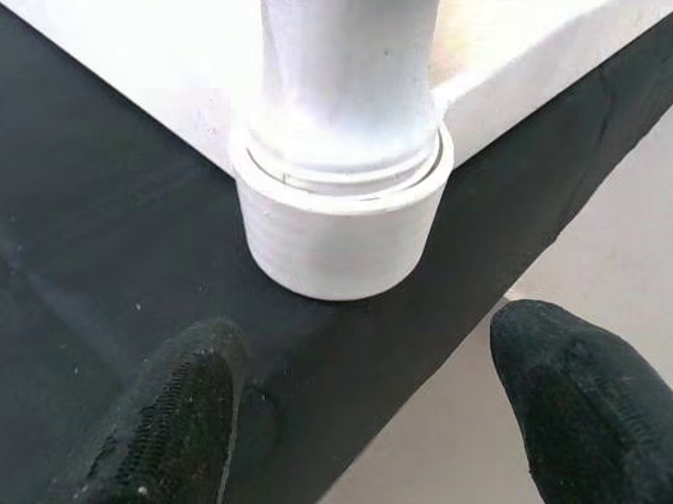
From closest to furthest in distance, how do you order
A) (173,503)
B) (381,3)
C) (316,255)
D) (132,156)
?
(173,503), (381,3), (316,255), (132,156)

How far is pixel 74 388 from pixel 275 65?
9.8 centimetres

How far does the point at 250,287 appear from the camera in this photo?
0.16 metres

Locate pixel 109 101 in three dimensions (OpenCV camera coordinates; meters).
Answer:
(-0.098, -0.064, 0.226)

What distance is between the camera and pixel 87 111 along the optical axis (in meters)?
0.22

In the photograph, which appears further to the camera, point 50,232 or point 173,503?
point 50,232

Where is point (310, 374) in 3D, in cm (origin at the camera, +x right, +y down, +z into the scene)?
(-0.8, 3.8, 15.9)

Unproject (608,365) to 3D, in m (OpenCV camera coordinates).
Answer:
(0.038, 0.016, 0.071)

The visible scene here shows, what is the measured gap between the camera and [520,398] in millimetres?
87

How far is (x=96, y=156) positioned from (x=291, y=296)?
10.0cm

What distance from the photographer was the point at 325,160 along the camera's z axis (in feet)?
0.41

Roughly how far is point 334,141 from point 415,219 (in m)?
0.03

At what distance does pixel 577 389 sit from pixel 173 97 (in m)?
0.18

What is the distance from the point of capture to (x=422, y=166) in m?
0.14

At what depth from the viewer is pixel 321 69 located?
117 millimetres

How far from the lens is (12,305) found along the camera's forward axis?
153mm

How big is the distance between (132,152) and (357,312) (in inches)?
4.30

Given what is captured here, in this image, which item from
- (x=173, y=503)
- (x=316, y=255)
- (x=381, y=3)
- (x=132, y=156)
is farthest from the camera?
(x=132, y=156)

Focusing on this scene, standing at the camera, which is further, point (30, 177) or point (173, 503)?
point (30, 177)

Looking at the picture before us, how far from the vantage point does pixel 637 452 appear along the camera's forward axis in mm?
60

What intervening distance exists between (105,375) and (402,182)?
0.10m

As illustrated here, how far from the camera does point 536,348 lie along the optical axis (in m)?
0.09

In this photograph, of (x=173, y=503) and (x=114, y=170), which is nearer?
(x=173, y=503)
